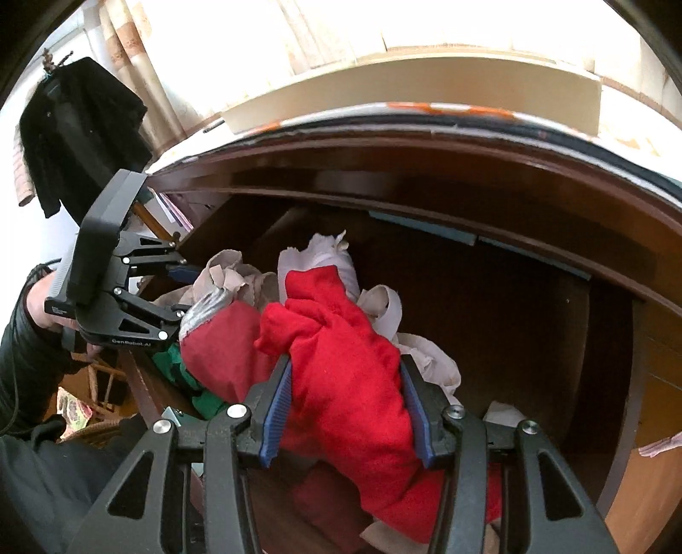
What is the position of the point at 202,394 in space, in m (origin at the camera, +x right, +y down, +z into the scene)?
(-0.105, 0.074, 0.163)

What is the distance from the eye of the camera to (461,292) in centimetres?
20.7

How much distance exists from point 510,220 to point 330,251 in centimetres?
16.3

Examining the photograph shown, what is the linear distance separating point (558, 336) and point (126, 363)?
346 mm

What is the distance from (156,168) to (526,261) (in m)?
0.574

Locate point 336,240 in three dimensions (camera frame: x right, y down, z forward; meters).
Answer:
(-0.007, -0.048, 0.235)

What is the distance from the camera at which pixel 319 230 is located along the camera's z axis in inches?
12.35

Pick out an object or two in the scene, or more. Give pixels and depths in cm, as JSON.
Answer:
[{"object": "bright red underwear", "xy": [345, 341], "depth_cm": 10.5}]

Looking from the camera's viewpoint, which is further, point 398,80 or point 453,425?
point 398,80

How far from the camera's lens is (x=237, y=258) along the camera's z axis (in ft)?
0.695

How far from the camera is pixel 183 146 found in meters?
0.382

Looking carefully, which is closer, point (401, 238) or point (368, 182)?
point (368, 182)

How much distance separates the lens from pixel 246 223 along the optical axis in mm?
317

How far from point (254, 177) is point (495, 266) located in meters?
0.219

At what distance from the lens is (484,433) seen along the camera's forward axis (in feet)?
0.207

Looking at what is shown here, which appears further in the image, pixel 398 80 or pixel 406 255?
pixel 406 255

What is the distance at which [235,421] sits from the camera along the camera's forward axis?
70 millimetres

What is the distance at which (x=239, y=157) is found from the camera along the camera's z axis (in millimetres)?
162
